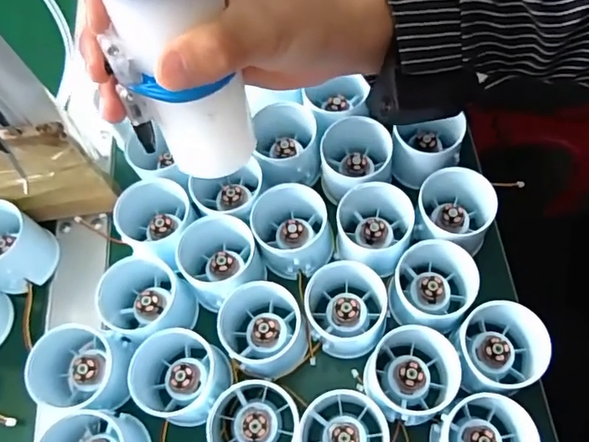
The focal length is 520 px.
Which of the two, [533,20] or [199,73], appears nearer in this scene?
[199,73]

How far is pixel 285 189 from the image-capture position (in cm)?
36.4

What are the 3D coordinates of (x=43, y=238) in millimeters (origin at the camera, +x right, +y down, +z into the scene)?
(-190, 13, 407)

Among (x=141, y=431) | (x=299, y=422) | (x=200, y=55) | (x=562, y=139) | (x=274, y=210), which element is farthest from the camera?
(x=562, y=139)

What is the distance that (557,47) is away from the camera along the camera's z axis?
0.337 m

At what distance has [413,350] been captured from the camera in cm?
35.2

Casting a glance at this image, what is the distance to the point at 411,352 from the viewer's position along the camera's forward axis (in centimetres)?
35.1

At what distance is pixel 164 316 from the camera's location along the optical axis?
14.20 inches

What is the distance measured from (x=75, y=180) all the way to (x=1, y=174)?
4.6 centimetres

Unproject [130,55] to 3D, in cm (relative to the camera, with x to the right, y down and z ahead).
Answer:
(-7.8, -7.9, 25.2)

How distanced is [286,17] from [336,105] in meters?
0.154

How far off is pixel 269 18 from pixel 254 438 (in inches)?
9.34

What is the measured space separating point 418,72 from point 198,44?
0.130 m

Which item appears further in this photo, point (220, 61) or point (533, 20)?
point (533, 20)

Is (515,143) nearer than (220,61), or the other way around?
(220,61)

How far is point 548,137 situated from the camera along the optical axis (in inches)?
32.20

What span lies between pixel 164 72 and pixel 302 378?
0.222 metres

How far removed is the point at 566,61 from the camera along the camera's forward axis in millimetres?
345

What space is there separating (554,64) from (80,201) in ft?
1.163

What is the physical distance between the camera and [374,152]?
1.343ft

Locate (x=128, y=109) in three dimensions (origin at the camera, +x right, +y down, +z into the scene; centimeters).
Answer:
(-8.8, -5.9, 28.0)

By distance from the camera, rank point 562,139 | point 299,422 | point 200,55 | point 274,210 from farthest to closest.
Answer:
point 562,139
point 274,210
point 299,422
point 200,55

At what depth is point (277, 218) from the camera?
0.393m
